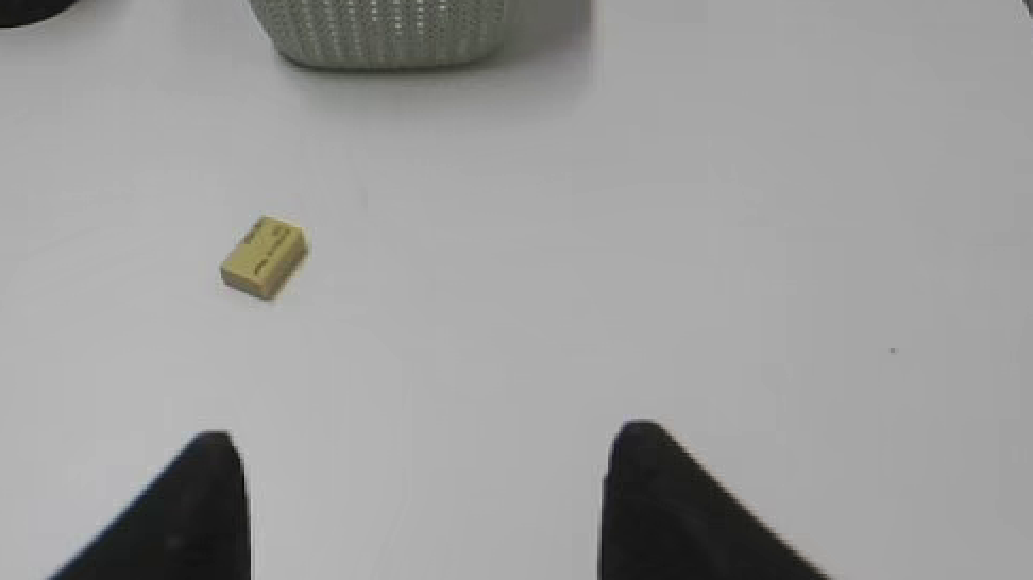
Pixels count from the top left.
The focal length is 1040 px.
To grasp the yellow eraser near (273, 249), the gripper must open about 2.3 centimetres.
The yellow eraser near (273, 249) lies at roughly 41.8 centimetres from the camera.
